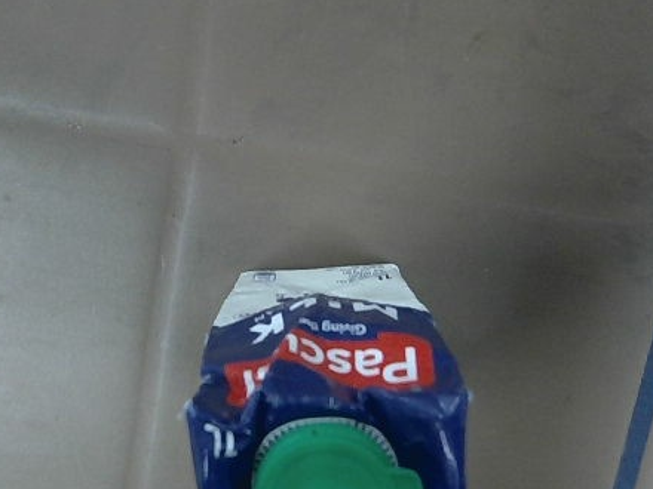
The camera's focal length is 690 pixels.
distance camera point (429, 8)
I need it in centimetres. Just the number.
31.6
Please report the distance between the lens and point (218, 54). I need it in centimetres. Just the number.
31.5
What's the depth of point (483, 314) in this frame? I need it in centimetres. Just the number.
33.2
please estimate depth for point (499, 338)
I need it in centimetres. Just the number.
33.4
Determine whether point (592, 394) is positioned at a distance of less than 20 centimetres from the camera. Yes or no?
No.
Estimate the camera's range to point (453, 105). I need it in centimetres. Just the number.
32.1
